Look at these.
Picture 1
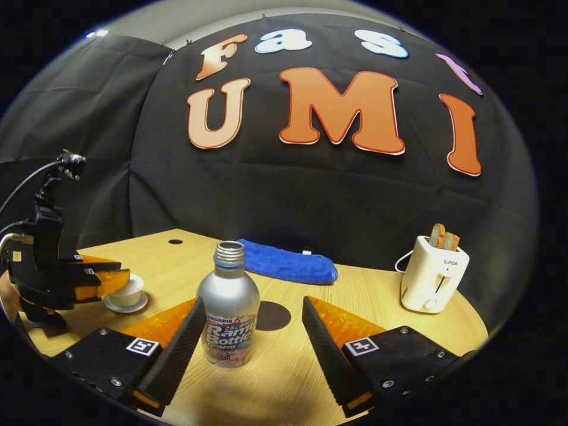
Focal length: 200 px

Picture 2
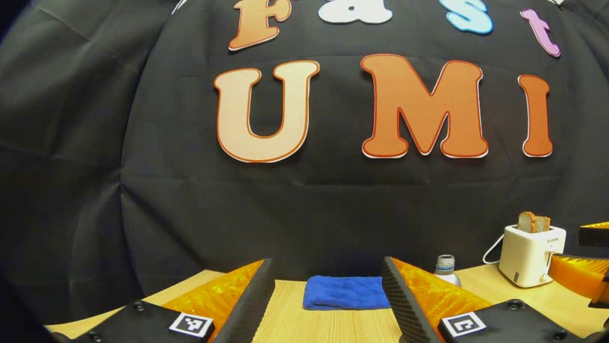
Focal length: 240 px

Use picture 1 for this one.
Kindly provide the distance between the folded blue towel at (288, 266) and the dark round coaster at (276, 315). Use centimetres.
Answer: 16.7 cm
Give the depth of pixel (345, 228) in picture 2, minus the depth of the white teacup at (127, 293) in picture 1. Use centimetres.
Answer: 43.1 cm
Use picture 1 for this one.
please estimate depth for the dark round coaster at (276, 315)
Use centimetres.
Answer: 28.3 cm
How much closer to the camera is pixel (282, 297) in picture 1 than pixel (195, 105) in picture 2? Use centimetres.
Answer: 34.0 cm
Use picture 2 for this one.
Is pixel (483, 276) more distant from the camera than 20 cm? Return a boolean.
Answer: true
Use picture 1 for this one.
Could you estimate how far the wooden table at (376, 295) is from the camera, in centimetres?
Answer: 35.9 cm
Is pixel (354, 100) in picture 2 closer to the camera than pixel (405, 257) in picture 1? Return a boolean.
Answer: false
